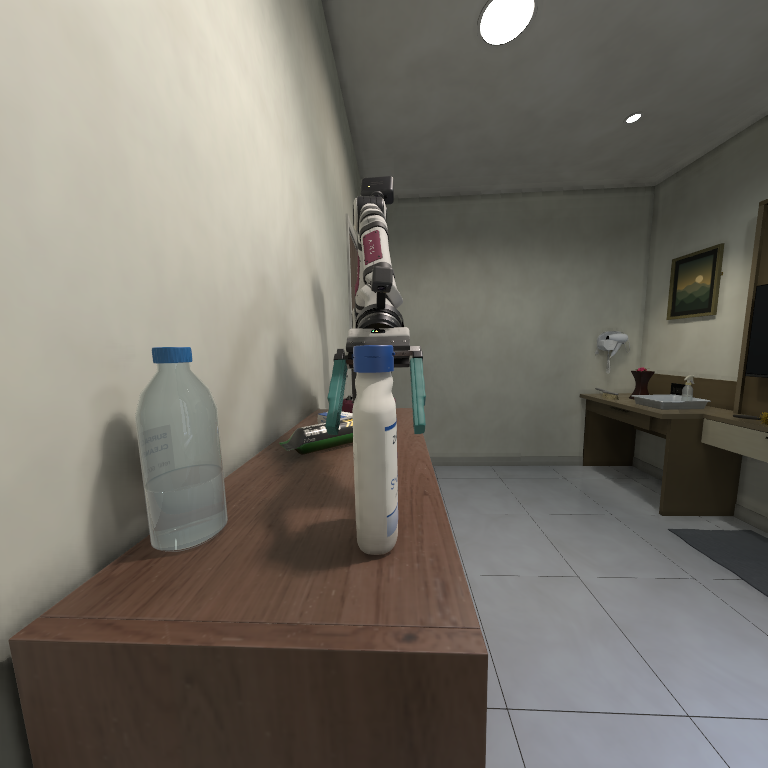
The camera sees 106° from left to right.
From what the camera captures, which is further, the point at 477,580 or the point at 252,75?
the point at 477,580

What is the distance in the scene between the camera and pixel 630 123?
1.901 metres

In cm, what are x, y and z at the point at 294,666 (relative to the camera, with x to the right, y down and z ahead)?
(-6.1, 19.4, 19.8)

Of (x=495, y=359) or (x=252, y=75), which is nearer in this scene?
(x=252, y=75)

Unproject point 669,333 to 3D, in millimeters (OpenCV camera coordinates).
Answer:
(2530, -447, 2553)

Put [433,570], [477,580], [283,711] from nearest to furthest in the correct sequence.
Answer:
[283,711], [433,570], [477,580]

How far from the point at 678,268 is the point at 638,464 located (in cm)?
184.6

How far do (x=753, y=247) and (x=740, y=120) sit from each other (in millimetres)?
832

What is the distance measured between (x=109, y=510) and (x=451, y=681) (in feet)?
1.138

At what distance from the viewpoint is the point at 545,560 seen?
169.1 centimetres

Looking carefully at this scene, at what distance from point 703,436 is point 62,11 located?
3133mm

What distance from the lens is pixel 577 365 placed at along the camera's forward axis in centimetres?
289.8

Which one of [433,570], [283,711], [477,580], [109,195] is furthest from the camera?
[477,580]

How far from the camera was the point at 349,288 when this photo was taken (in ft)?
5.727

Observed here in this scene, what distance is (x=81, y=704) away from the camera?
211 mm

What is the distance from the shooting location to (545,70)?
5.011 ft

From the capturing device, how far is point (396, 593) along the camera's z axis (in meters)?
0.239

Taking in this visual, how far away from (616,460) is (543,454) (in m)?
0.730

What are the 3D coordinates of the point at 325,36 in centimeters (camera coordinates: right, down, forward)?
(-25.7, -152.5, 126.5)

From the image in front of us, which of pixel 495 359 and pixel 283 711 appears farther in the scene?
pixel 495 359

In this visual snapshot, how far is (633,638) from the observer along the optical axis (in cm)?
123.2

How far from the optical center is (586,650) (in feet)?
3.898

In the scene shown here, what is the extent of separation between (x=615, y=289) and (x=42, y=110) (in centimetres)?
366.1
